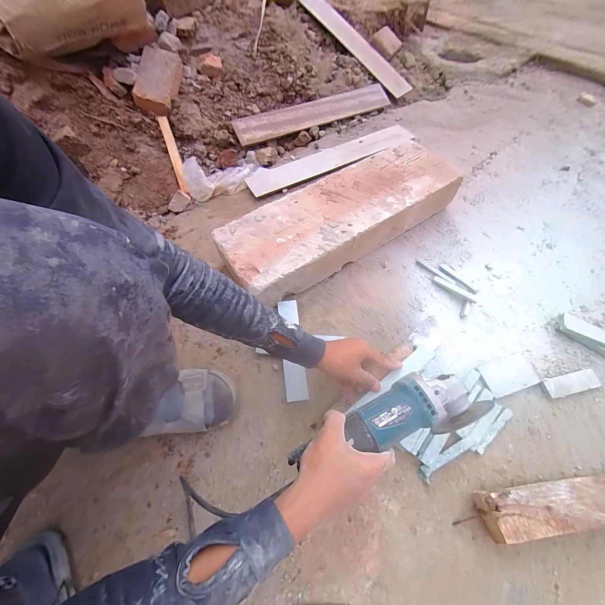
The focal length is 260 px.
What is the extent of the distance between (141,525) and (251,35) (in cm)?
142.5

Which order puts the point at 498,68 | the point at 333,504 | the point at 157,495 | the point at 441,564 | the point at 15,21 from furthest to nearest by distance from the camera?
the point at 498,68 → the point at 15,21 → the point at 157,495 → the point at 441,564 → the point at 333,504

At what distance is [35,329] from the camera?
0.114m

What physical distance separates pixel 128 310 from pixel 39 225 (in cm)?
5.6

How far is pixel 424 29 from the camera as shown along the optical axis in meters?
1.327

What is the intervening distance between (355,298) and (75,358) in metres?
0.519

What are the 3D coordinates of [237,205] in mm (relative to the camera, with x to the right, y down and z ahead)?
(-194, -292, 787)

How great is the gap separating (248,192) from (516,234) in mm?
748

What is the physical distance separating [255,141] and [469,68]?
3.514 feet

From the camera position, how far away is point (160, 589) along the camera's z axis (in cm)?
20.4

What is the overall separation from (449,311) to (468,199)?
39.6 cm

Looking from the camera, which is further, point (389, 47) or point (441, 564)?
point (389, 47)

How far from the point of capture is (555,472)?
42.1cm

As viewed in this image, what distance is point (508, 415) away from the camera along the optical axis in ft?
1.504

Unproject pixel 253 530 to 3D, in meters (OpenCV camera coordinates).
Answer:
(-0.043, 0.202, 0.232)

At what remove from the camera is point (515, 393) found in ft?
1.575

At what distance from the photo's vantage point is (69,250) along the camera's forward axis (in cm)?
13.1

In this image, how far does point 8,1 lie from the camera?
1.746ft

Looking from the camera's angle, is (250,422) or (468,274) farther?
(468,274)

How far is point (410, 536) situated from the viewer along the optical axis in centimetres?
38.4

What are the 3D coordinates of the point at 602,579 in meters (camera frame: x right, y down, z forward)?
(0.411, 0.380, 0.360)

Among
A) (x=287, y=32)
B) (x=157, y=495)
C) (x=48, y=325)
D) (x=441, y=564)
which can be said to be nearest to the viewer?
(x=48, y=325)
